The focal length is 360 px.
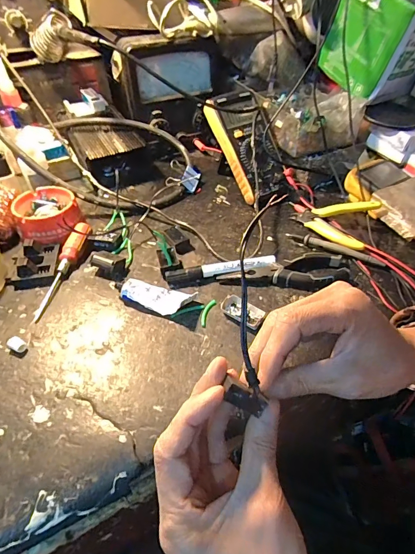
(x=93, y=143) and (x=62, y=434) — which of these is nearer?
(x=62, y=434)

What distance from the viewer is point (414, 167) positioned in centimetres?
55.2

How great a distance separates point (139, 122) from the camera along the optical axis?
2.038 ft

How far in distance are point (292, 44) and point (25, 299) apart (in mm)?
573

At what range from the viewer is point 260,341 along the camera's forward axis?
25.2cm

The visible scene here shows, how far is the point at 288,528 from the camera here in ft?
0.673

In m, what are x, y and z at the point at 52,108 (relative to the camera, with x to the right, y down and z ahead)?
(-0.277, -0.302, 0.678)

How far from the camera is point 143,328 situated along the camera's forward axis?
15.54 inches

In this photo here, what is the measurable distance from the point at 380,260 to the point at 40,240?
0.441 meters

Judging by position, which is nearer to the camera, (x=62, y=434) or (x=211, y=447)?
(x=211, y=447)

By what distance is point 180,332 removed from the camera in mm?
391

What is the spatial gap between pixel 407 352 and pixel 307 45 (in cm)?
56.5

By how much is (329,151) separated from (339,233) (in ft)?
0.590

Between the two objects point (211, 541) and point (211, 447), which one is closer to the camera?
point (211, 541)

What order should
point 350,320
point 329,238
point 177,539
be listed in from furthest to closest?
point 329,238 → point 350,320 → point 177,539

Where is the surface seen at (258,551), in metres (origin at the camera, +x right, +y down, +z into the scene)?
(0.029, 0.156, 0.197)

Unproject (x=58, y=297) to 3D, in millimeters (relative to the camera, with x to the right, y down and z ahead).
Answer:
(-172, 25, 430)

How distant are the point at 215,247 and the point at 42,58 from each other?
0.443m

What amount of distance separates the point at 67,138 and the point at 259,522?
24.19 inches

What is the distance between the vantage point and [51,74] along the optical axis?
657mm

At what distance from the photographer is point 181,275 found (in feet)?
1.444

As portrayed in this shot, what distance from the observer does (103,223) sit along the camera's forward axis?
538 millimetres

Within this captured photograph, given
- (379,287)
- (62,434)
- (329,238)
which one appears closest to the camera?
(62,434)
